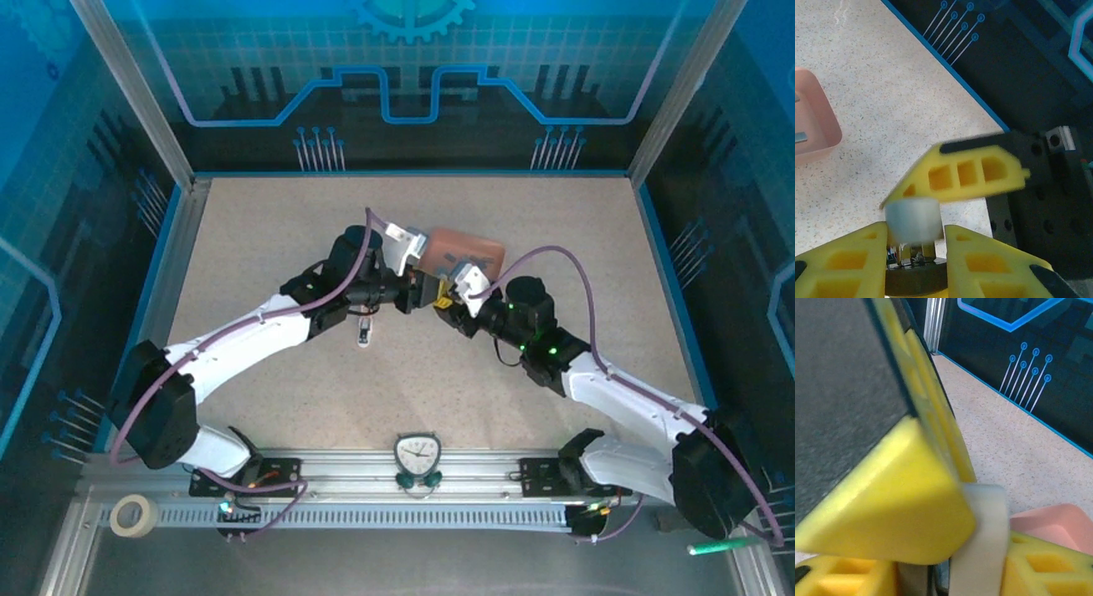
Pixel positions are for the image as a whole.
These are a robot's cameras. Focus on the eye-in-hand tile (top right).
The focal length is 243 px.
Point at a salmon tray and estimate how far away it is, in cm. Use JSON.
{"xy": [825, 117], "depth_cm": 33.5}
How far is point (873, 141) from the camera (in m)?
0.389
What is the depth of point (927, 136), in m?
0.459
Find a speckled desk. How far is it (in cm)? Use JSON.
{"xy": [901, 87], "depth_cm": 49.0}
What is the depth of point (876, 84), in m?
0.458
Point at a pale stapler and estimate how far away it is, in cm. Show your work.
Location: (912, 218)
Edges: (887, 225), (940, 218)
Apparent span = √((940 − 887)² + (225 − 218)²) = 53 px
Real span ≈ 2.0 cm
Depth = focal length × real span / apparent span = 243 × 2.0 / 53 = 9.2 cm
